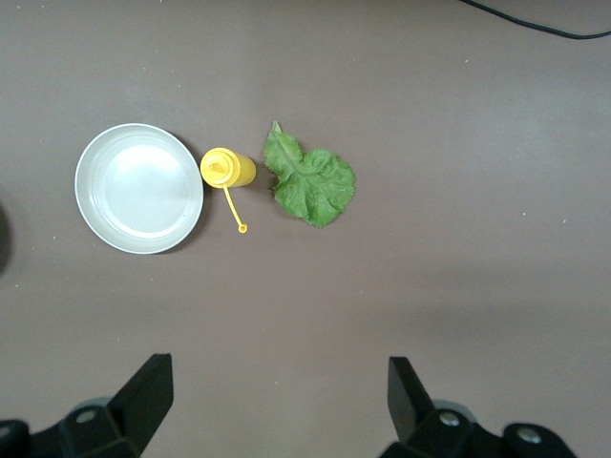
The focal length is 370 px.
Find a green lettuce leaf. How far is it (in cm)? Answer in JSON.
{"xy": [315, 188], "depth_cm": 56.6}
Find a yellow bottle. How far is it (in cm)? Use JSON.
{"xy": [225, 169], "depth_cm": 43.1}
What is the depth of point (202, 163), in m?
0.433
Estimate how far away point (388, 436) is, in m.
0.637
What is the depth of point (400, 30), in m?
0.542
